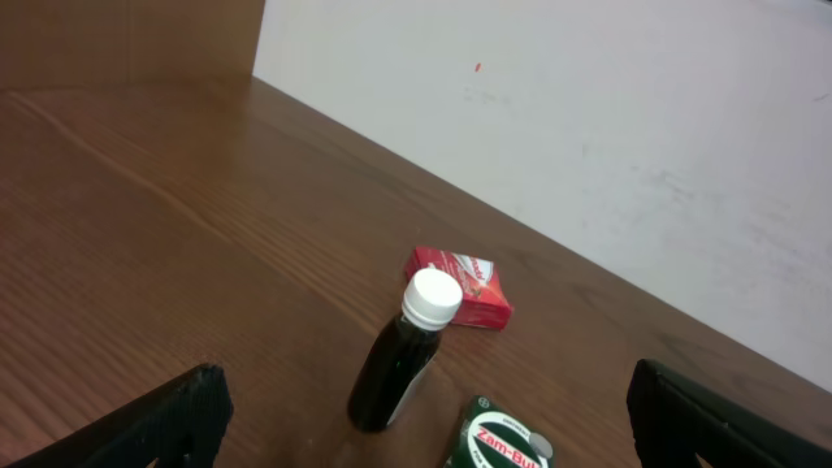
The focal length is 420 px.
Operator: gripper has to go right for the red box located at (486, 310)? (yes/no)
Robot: yes
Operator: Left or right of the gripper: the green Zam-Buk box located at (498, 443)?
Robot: Right, that's it.
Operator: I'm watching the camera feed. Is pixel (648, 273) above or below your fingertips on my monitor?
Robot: In the image, pixel (648, 273) is above the fingertips.
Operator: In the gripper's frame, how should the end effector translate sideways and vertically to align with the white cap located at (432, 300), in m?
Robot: To line the gripper up with the white cap located at (432, 300) in its own frame, it should move 0.007 metres right and 0.053 metres down.
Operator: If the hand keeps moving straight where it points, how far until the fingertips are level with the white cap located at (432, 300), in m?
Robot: Around 0.109 metres forward.
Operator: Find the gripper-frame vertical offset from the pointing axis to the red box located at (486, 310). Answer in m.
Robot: The TCP, moving up or down in the gripper frame to center on the red box located at (486, 310), needs to go 0.153 metres down.
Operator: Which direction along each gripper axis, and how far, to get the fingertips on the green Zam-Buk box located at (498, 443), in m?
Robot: The fingertips will meet the green Zam-Buk box located at (498, 443) after a gripper-frame move of 0.050 metres right, 0.161 metres down and 0.108 metres forward.
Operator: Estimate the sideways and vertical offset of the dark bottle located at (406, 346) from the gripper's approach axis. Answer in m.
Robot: In the tool frame, pointing the fingers straight at the dark bottle located at (406, 346) calls for a shift of 0.006 metres left and 0.082 metres down.
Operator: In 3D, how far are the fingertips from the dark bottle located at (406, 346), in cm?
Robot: Around 13.6 centimetres to the dark bottle located at (406, 346).
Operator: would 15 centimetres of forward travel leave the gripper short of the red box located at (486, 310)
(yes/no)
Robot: yes
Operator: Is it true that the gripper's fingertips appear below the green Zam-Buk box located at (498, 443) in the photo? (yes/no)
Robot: No.
